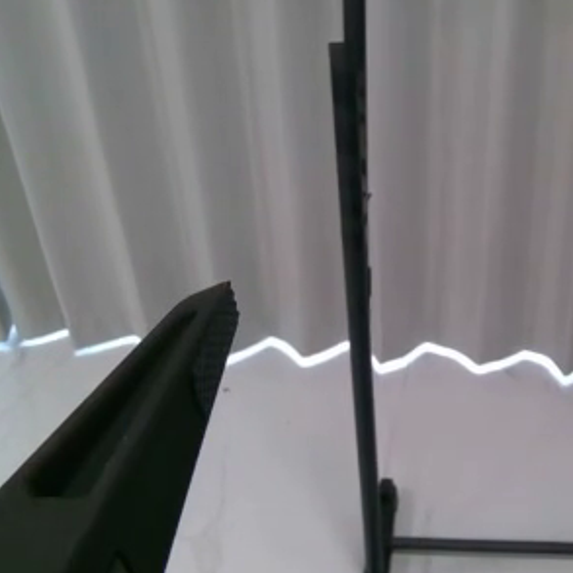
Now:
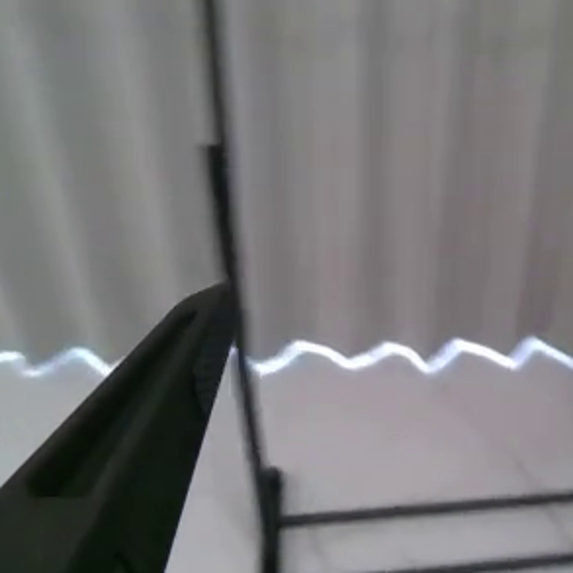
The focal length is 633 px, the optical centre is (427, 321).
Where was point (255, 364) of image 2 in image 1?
[376, 365]
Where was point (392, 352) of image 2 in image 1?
[528, 362]
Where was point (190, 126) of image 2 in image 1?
[323, 96]
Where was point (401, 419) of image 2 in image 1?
[536, 440]
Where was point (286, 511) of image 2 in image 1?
[397, 532]
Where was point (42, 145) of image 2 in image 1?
[174, 117]
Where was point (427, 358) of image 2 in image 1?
[567, 371]
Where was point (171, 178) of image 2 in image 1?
[299, 155]
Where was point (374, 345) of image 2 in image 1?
[508, 352]
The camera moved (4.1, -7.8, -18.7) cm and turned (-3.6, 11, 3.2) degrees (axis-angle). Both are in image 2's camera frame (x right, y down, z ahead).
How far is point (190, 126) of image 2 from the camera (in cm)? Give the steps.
Same point in image 1: (323, 96)
Lens distortion: small
With the camera's turn undone = (323, 96) rotated by (3.6, -11, -3.2) degrees = (173, 46)
Parallax in y = 46 − 126 = -80 px
Pixels from centre = 46 − 321 = -275 px
Depth = (focal length × move down − pixels from centre × move ahead) ÷ parallax = (633 × (-7.8) − (-275) × (-18.7)) ÷ (-80) = (-4937.4 − 5142.5) ÷ (-80) = -10079.9 ÷ (-80) = 126.0 cm
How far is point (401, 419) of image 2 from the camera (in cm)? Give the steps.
Same point in image 1: (536, 440)
Lens distortion: small
With the camera's turn undone = (536, 440) rotated by (3.6, -11, -3.2) degrees = (418, 395)
Parallax in y = 395 − 419 = -24 px
Pixels from centre = 395 − 321 = 74 px
Depth = (focal length × move down − pixels from centre × move ahead) ÷ parallax = (633 × (-7.8) − 74 × (-18.7)) ÷ (-24) = (-4937.4 − (-1383.8)) ÷ (-24) = -3553.6 ÷ (-24) = 148.1 cm
